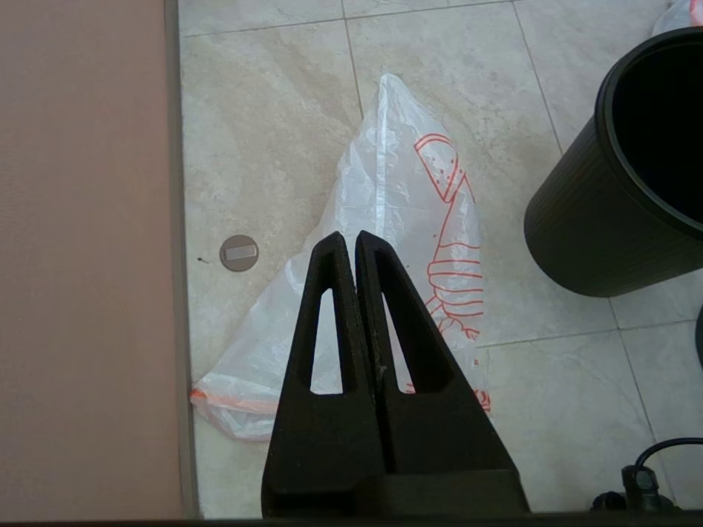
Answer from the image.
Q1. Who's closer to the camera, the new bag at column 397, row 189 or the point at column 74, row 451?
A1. The point at column 74, row 451, I think.

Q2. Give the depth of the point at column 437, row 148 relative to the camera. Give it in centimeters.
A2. 58.5cm from the camera.

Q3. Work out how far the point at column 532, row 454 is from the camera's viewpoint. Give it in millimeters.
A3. 654mm.

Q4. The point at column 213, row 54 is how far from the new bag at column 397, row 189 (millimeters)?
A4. I'd say 494mm.

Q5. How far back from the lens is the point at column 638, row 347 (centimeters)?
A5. Roughly 70.5cm.

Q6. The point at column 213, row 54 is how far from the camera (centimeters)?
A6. 85.7cm from the camera.

